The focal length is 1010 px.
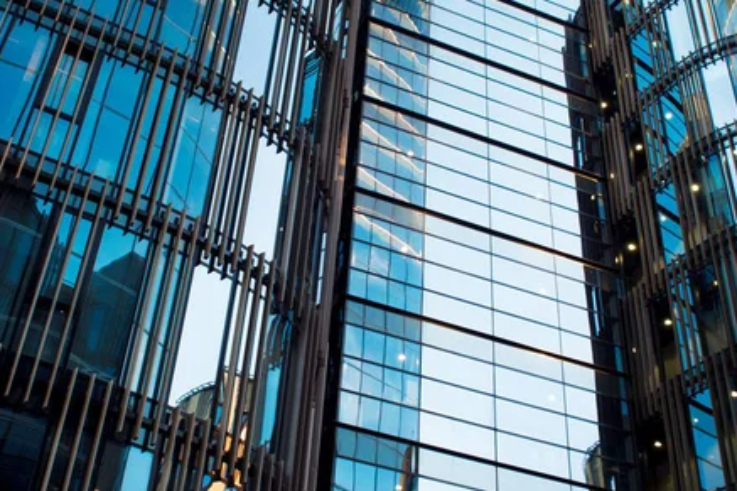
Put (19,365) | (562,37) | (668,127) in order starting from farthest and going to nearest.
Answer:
(562,37) → (668,127) → (19,365)

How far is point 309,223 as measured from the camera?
19.8 meters

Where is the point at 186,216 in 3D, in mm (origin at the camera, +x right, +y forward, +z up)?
(-3092, 17041, 486)

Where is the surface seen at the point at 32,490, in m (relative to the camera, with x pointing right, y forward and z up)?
(-4.44, 13.32, -3.23)

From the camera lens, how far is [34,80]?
16.5 metres

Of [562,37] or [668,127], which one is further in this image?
[562,37]

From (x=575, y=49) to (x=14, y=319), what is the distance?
26.7 metres

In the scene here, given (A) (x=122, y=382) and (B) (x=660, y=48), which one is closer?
(A) (x=122, y=382)

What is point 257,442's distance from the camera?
16505 millimetres

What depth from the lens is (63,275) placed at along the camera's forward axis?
15.0 meters

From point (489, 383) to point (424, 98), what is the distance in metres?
9.23

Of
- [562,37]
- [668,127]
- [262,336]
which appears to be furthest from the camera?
[562,37]

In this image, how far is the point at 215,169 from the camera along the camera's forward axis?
1812 centimetres

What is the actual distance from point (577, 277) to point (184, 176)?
15884mm

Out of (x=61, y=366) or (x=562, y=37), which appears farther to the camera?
(x=562, y=37)

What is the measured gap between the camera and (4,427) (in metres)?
13.5

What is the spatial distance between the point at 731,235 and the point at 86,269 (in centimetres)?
1762

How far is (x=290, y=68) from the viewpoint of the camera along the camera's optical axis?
20.8 m

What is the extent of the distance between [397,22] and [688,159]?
383 inches

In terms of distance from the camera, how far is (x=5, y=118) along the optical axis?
51.8 feet

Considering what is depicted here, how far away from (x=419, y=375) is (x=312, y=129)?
7.26 metres

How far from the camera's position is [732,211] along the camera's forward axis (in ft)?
88.3

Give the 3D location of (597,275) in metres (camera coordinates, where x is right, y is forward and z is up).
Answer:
(6.81, 30.37, -0.89)
